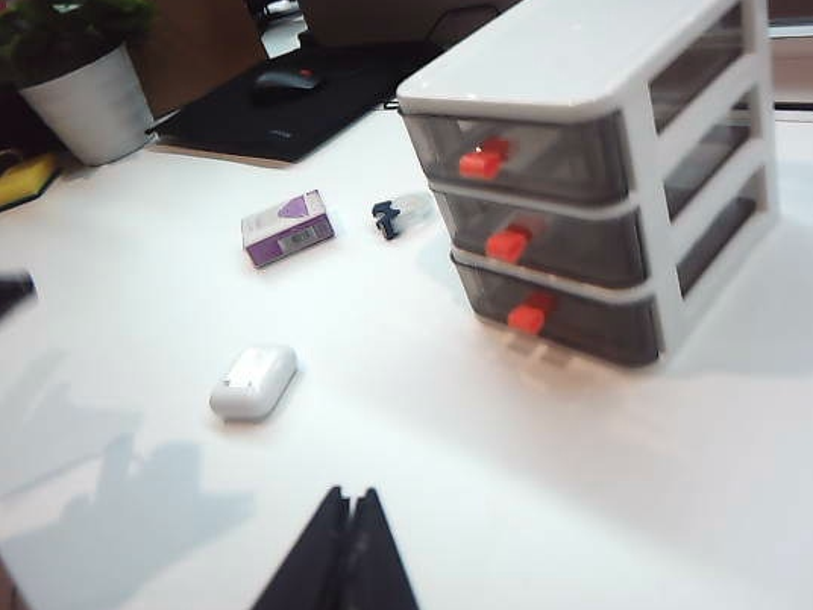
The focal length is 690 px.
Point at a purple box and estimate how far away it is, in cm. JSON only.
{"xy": [291, 226], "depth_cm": 57.6}
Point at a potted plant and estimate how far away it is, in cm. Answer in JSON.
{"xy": [52, 44], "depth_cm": 90.8}
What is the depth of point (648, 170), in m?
0.31
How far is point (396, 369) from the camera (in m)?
0.42
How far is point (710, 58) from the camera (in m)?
0.35
